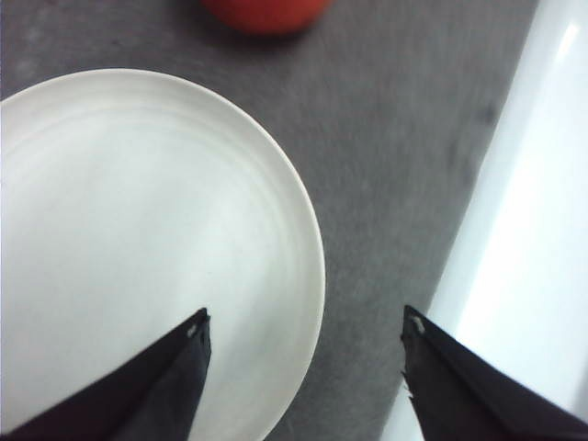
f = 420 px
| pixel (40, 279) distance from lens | 214 mm. |
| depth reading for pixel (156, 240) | 218 mm. |
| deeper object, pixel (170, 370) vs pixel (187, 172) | Pixel (187, 172). |
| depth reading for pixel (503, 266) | 217 mm. |
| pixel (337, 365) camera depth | 214 mm. |
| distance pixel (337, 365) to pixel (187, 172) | 128 mm. |
